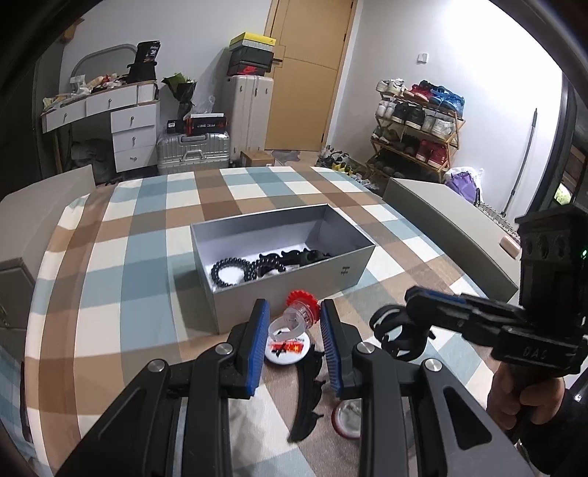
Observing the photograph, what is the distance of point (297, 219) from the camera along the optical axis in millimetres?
292

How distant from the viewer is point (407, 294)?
0.158 m

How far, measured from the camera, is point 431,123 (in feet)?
3.564

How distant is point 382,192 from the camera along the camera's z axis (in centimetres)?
158.8

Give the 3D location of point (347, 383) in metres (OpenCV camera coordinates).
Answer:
(0.018, 0.045, 0.065)

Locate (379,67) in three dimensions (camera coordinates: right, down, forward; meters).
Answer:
(0.796, -1.726, 1.484)

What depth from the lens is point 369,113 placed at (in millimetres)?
1806

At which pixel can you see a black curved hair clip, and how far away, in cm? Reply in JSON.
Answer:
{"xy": [307, 396], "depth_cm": 15.8}

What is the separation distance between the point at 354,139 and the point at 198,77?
63.86 inches

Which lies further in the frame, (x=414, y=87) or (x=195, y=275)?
(x=414, y=87)

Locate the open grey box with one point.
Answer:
(294, 284)

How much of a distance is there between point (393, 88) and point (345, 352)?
5.878ft

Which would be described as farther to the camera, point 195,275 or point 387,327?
point 195,275

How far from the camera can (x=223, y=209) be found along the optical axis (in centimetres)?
36.6

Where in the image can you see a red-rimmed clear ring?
[347, 422]

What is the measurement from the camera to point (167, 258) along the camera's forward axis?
259 millimetres

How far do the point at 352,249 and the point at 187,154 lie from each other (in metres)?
1.308

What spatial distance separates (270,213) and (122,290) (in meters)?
0.202

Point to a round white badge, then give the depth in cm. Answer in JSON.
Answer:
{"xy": [286, 349], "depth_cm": 18.7}

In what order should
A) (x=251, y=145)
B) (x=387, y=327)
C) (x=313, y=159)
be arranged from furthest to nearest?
1. (x=313, y=159)
2. (x=251, y=145)
3. (x=387, y=327)

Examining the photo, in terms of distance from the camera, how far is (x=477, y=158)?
1.032m
